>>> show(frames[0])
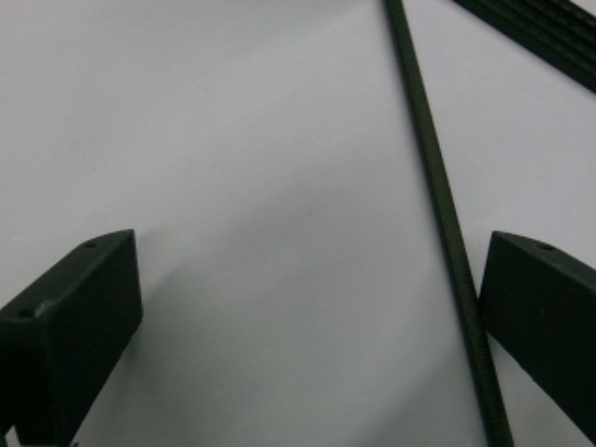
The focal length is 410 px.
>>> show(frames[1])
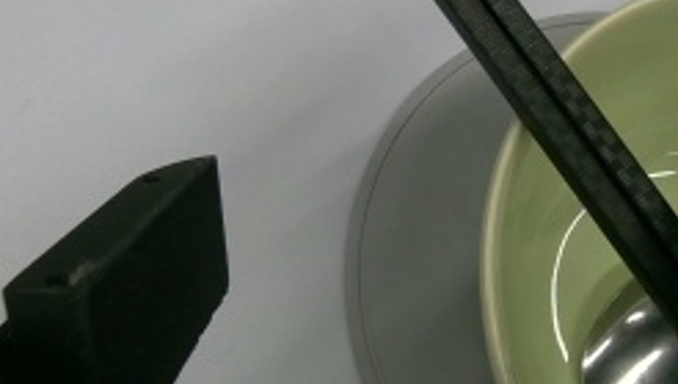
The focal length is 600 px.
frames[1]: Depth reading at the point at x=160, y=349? The z-distance from the camera to the point at x=160, y=349 is 8.0 cm.
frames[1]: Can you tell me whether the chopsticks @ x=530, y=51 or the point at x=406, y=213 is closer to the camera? Out of the chopsticks @ x=530, y=51 and the point at x=406, y=213, closest to the camera is the chopsticks @ x=530, y=51.
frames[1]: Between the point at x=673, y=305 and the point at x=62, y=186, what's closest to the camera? In the comparison between the point at x=673, y=305 and the point at x=62, y=186, the closer to the camera is the point at x=673, y=305.
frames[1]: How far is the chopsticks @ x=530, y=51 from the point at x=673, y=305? Measured in 3D, the distance from the chopsticks @ x=530, y=51 to the point at x=673, y=305 is 4.6 cm.
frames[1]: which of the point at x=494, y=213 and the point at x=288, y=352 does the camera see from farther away Seen from the camera, of the point at x=494, y=213 and the point at x=288, y=352 the further one is the point at x=288, y=352.
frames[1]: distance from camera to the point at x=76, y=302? Seen from the camera, the point at x=76, y=302 lies at a depth of 6.5 cm.
